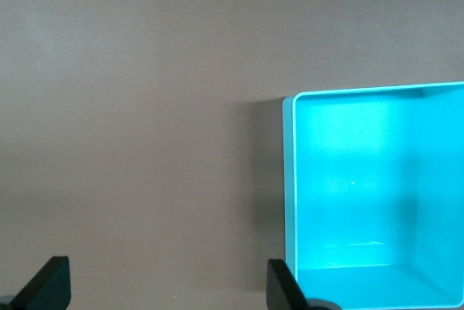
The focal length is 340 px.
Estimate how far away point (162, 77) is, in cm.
53.7
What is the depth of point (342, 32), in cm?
51.7
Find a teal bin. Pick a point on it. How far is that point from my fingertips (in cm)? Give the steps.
Where the fingertips would meet: pixel (171, 266), depth ≈ 16.4 cm
Teal bin: pixel (378, 157), depth ≈ 54.5 cm
Ahead = object depth - fingertip depth = 54.5 - 16.4 = 38.1 cm
Right of the fingertips ≈ 31.1 cm
Down from the fingertips ≈ -3.7 cm
Straight-line distance = sqrt(ahead^2 + right^2 + down^2) = sqrt(38.1^2 + 31.1^2 + (-3.7)^2) = 49.3 cm
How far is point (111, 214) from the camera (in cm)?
57.7
